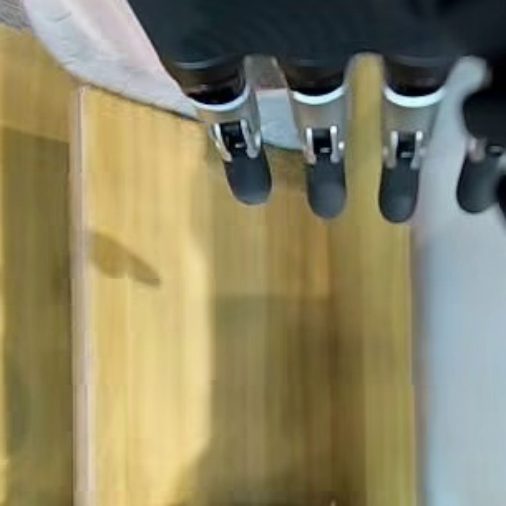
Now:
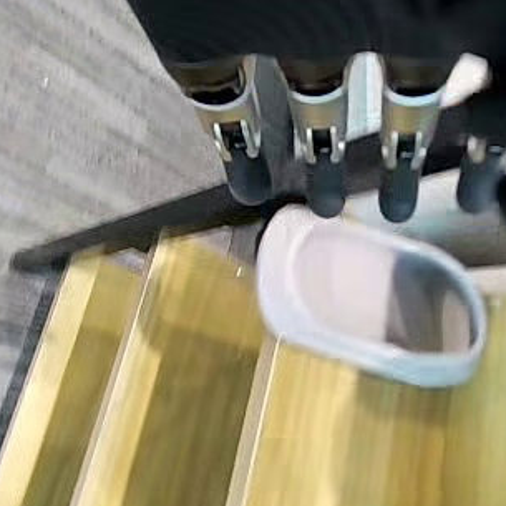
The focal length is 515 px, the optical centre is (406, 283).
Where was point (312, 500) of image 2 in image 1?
[182, 261]
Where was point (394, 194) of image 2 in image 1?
on the gripper
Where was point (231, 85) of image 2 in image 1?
on the gripper
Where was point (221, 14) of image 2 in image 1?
on the gripper
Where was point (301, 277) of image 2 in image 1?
[83, 0]
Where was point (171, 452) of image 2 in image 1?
[44, 263]
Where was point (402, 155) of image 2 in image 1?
on the gripper
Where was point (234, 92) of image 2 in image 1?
on the gripper
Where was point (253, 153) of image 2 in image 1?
on the gripper
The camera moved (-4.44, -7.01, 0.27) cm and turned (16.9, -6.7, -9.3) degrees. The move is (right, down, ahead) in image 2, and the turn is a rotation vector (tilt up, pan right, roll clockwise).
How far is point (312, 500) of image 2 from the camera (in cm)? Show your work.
In image 1: (182, 261)
Lens distortion: small
With the camera's turn undone = (182, 261) rotated by (-16.9, 6.7, 9.3) degrees = (241, 382)
Disparity in y = 382 - 500 = -118 px
Pixels from centre = 382 - 283 = 99 px
Depth = (focal length * move down - pixels from centre * move ahead) / disparity = (515 * (-7.01) - 99 * 0.27) / (-118) = (-3610.15 - 26.73) / (-118) = -3636.88 / (-118) = 30.8 cm
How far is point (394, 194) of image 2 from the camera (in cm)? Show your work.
In image 1: it moves with the camera, so can't triangulate
Depth by eye: about 16.5 cm
